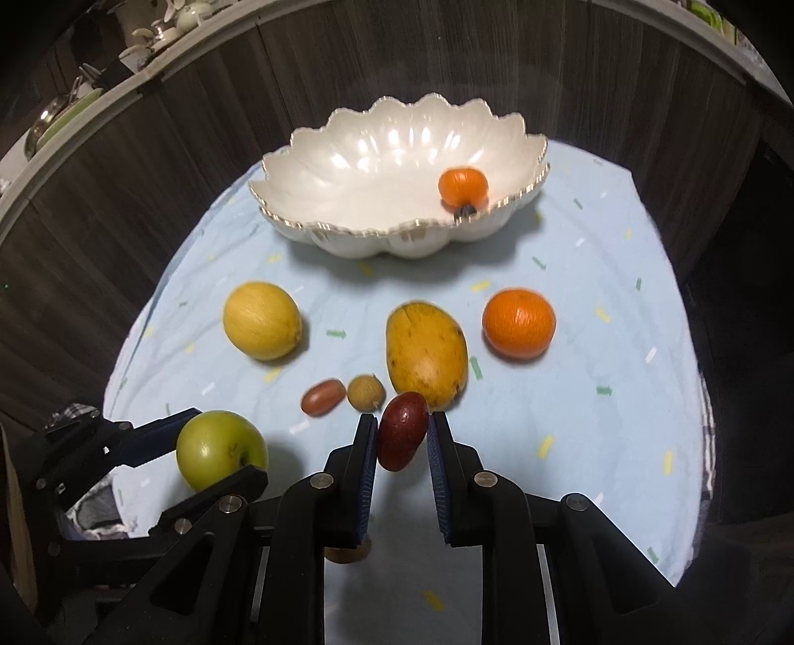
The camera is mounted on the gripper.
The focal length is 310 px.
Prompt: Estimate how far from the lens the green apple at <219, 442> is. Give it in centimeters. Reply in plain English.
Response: The scene depth at the green apple at <219, 442> is 11.4 cm.

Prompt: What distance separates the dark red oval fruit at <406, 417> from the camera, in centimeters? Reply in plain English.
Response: The dark red oval fruit at <406, 417> has a depth from the camera of 11.5 cm.

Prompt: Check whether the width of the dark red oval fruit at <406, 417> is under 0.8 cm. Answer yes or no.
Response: No.

